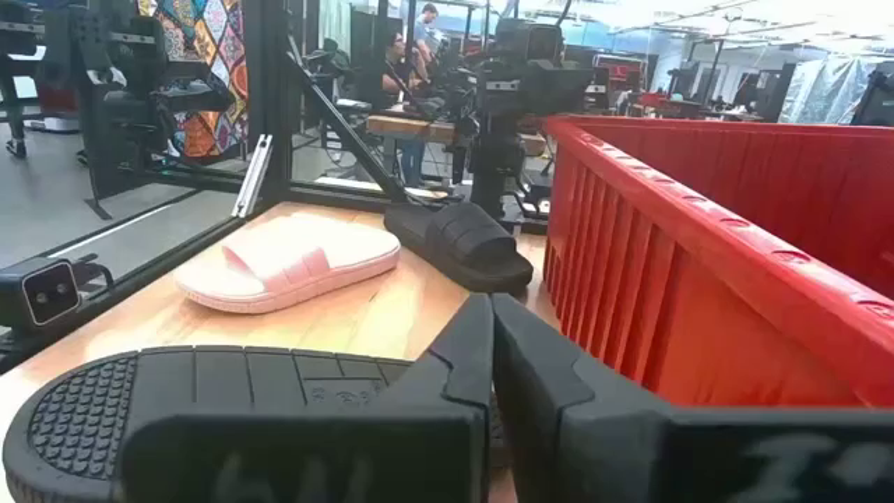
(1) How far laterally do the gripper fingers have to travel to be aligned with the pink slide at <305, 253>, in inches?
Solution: Left by 6.3 inches.
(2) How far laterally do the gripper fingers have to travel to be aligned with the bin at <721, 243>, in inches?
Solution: Right by 3.4 inches.
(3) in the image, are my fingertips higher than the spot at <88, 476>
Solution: Yes.
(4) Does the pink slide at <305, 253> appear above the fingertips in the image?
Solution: Yes.
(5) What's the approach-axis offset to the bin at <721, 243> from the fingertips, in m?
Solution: Approximately 0.054 meters.
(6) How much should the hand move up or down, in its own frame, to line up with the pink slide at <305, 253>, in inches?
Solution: Down by 4.4 inches.
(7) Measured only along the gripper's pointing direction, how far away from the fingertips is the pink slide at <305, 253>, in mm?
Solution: Approximately 346 millimeters.
